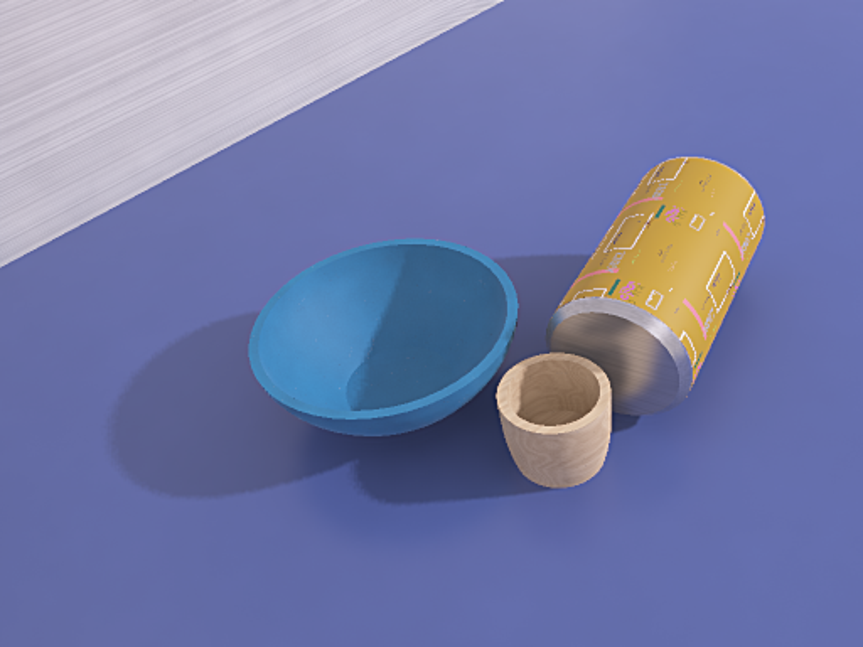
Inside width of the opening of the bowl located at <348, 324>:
11.7cm
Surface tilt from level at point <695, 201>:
16 deg
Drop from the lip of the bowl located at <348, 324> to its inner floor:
4.2cm
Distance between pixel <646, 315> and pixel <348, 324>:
16.5cm
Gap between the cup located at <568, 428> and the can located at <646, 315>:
0.4cm
